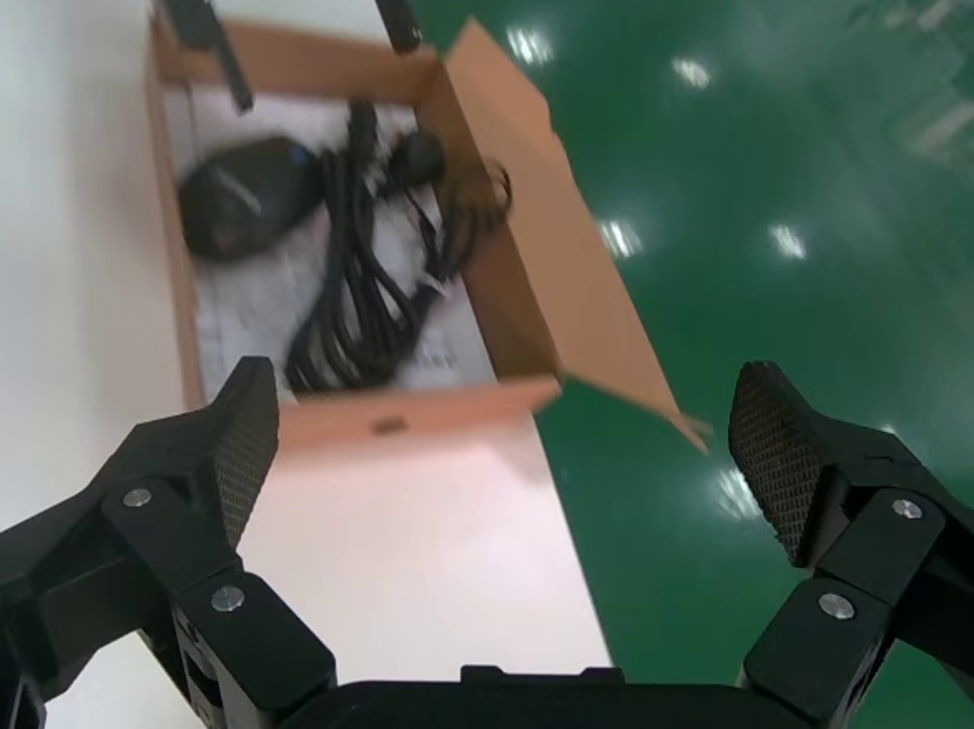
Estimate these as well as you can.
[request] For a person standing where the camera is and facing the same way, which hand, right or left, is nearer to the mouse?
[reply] Left.
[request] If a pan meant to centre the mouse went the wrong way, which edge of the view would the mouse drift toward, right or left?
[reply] Left.
